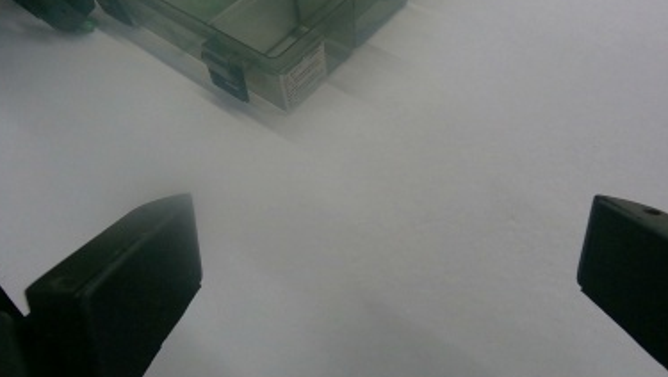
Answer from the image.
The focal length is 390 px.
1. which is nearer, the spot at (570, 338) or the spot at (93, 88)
spot at (570, 338)
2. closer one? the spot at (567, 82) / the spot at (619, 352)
spot at (619, 352)
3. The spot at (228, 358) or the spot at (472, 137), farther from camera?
spot at (472, 137)
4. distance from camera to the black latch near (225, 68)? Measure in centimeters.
21.0
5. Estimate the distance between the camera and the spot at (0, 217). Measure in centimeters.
20.8
